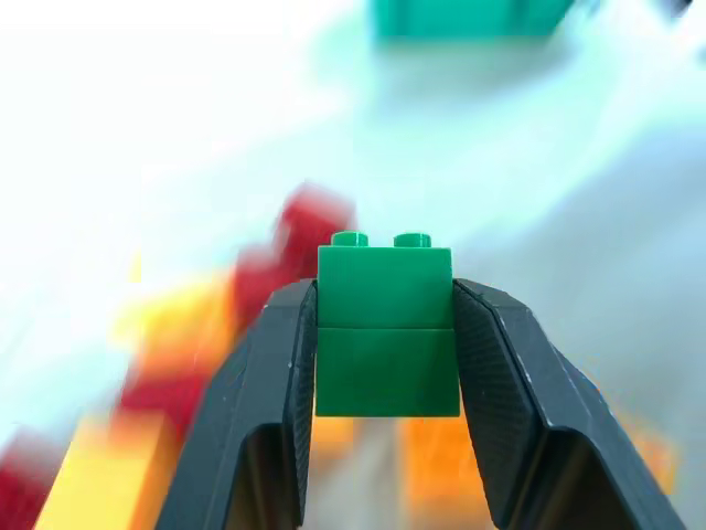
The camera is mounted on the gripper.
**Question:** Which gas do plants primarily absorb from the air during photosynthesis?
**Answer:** Carbon dioxide

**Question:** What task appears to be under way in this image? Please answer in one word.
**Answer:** Grasping

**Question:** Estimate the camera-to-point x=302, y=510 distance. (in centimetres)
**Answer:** 6.9

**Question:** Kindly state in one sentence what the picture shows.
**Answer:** The picture shows a dark two-fingered gripper holding green toy bricks above a pale surface with blurred, colourful pieces on it.

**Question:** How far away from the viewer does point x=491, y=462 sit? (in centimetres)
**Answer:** 7.0

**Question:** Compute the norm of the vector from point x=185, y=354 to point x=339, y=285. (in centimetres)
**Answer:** 8.6

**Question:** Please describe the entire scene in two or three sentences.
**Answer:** Two dark gripper fingers hold a pair of stacked green toy bricks in the centre of the view. Behind them, blurred red, yellow and orange pieces lie on a pale surface. Another green object is partly visible at the top edge.

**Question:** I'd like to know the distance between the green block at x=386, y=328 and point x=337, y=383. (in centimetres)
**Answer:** 1.6

